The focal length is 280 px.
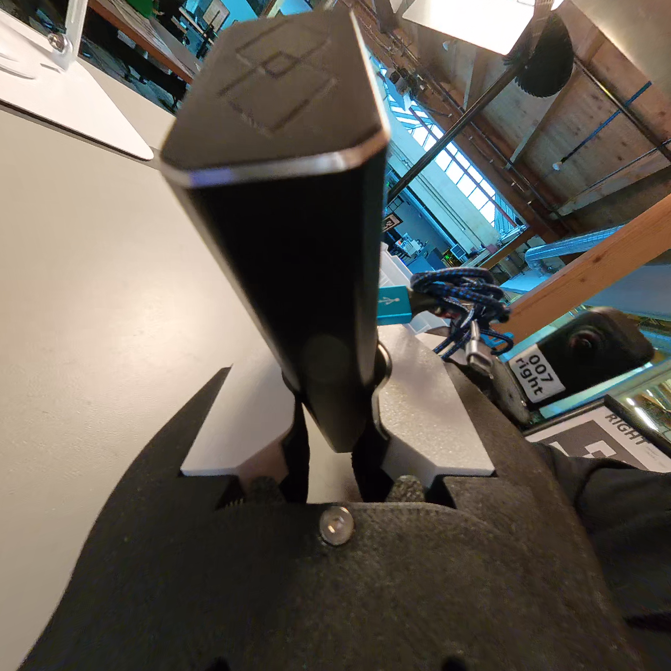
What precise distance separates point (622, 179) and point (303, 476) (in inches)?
193.32

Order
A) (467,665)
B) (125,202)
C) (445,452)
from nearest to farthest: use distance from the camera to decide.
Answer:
(467,665) → (445,452) → (125,202)

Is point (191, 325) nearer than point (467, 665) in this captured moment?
No

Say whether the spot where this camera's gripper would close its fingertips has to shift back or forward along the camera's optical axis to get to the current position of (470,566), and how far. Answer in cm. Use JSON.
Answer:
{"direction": "back", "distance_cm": 10.7}

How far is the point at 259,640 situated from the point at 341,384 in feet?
0.163

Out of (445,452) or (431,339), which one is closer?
(445,452)

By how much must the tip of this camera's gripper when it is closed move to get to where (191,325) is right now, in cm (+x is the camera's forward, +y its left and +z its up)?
(4.3, 10.0, -0.9)

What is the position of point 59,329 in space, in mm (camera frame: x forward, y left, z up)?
(133, 130, 3)

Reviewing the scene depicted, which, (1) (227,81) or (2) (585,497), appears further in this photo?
(2) (585,497)

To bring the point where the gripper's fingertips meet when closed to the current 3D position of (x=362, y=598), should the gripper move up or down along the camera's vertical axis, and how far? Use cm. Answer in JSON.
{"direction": "down", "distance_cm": 5.5}

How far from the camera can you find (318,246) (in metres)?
0.039

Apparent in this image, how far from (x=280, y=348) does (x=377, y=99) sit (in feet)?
0.147

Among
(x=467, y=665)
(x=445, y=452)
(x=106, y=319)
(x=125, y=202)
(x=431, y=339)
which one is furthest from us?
(x=125, y=202)

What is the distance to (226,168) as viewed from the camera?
3.1cm

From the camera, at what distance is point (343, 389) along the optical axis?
0.080 metres

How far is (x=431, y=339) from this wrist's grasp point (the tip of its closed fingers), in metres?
0.079

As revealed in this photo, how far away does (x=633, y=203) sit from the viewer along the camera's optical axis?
11.704 feet

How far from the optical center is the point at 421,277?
0.098 metres

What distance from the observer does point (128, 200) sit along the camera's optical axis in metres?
0.233

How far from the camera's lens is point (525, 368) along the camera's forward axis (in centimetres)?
23.3

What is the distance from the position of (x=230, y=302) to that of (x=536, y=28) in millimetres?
575

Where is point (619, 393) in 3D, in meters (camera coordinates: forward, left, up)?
(2.464, -2.486, -0.509)

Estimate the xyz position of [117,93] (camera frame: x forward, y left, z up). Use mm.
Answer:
(350, 271, 301)

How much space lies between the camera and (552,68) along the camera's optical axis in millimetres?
1189

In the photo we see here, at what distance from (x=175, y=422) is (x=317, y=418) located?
4.2 centimetres

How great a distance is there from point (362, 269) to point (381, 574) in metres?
0.048

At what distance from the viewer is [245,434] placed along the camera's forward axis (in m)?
0.071
